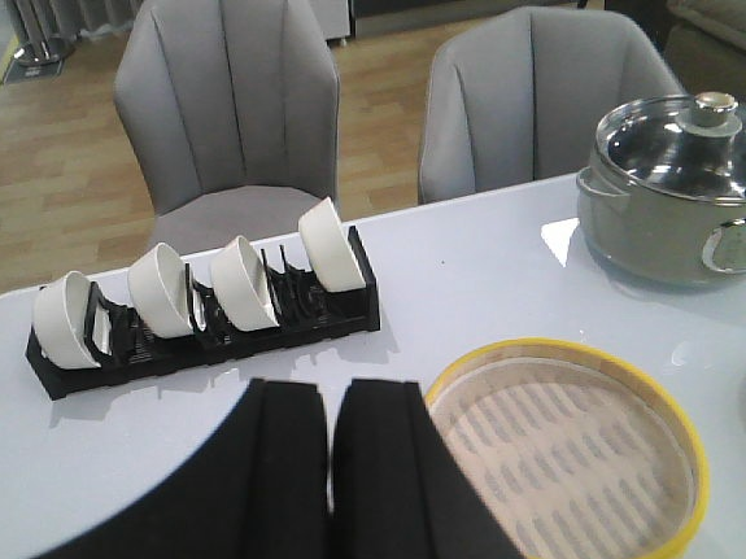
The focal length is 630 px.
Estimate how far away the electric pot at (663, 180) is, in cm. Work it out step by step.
True size ≈ 23.6 cm
Opposite edges: (661, 97), (661, 280)
Size in the image = 280 - 97 = 183 px
Distance from the camera = focal length * true size / size in the image = 630 * 23.6 / 183 = 81.2 cm
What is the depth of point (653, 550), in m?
0.46
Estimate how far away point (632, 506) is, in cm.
49.1
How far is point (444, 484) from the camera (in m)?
0.08
